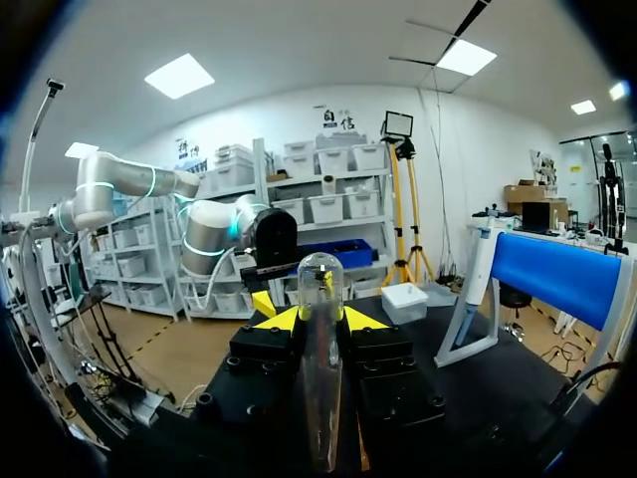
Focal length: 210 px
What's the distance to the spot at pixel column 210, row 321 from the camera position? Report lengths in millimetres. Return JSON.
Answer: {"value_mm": 2013}
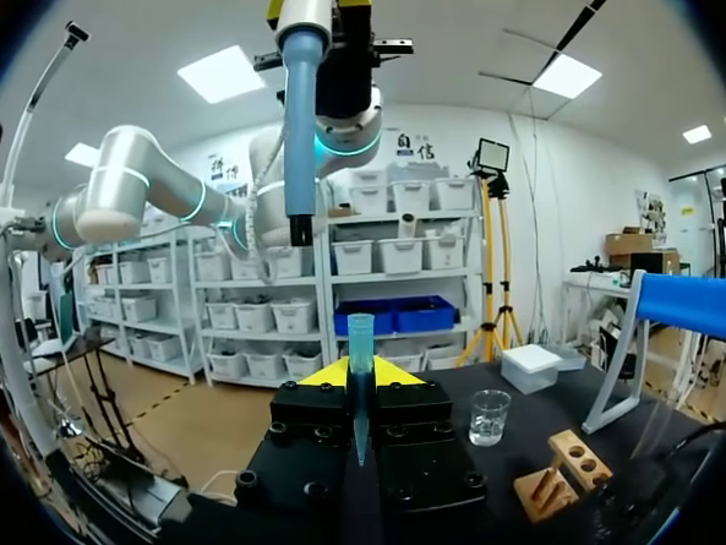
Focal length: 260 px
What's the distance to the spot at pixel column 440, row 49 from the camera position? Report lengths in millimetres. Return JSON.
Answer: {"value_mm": 1360}
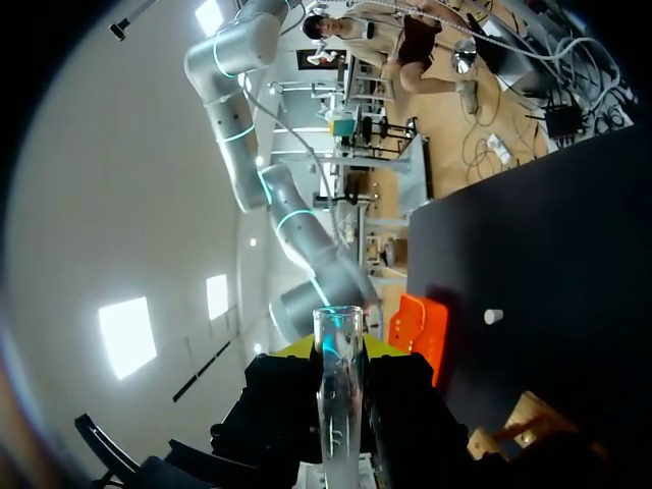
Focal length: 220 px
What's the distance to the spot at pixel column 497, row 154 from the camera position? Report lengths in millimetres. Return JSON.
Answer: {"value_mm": 939}
